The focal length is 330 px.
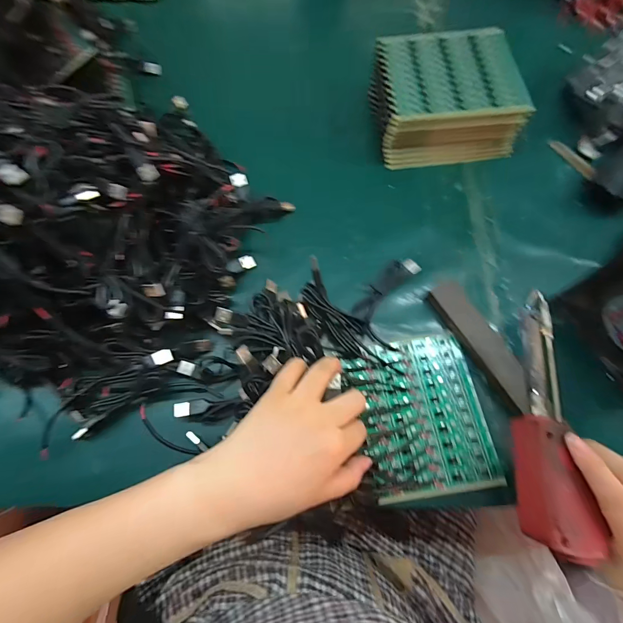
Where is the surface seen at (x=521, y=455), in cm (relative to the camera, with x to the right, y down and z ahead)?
(15.1, 10.4, 23.8)

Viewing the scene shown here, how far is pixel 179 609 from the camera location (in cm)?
29.7

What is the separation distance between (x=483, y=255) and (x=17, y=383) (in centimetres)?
51.5

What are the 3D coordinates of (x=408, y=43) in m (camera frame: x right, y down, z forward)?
(0.123, -0.339, 0.418)

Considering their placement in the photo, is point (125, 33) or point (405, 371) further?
point (125, 33)

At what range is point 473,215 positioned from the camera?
0.39 metres

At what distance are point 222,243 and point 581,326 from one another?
1.254 feet

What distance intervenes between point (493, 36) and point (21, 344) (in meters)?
0.62

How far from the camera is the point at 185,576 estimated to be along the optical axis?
1.105 ft

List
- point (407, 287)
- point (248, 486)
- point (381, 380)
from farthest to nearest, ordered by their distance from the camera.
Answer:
point (407, 287) → point (381, 380) → point (248, 486)

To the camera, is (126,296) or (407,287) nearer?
(126,296)

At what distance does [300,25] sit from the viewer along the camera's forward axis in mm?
668

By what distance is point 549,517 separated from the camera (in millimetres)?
217

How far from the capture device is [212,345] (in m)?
0.35

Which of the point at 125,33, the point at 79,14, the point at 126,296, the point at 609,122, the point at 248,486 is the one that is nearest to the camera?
the point at 248,486

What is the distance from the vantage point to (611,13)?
48.4 centimetres

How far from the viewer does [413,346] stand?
0.34 m

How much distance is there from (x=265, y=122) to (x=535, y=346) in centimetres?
44.5

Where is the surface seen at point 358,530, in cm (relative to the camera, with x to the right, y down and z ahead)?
(5.4, 25.1, 37.9)

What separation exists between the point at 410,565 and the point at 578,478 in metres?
0.23

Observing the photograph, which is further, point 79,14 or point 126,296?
point 79,14

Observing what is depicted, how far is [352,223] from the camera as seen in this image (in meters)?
0.39

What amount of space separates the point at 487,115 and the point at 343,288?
0.26 metres
